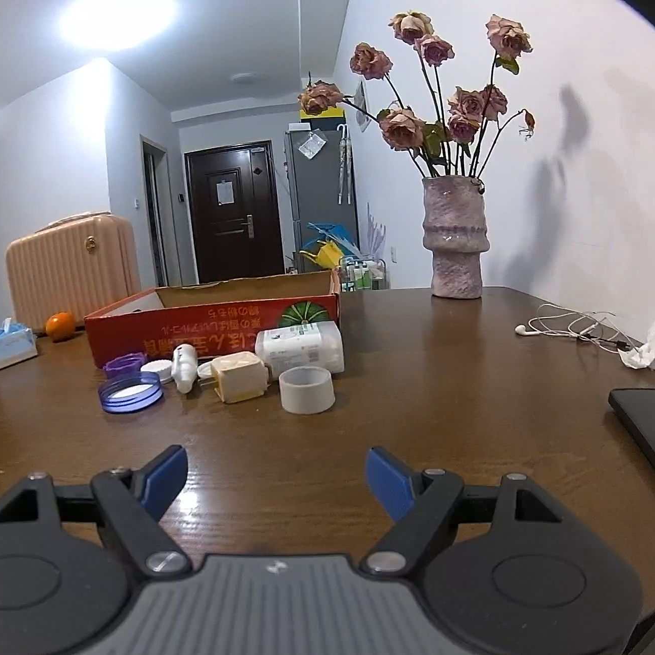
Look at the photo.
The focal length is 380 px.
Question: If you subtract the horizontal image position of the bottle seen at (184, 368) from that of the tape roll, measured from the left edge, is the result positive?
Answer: yes

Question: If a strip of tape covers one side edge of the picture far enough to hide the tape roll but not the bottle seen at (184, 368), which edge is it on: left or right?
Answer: right

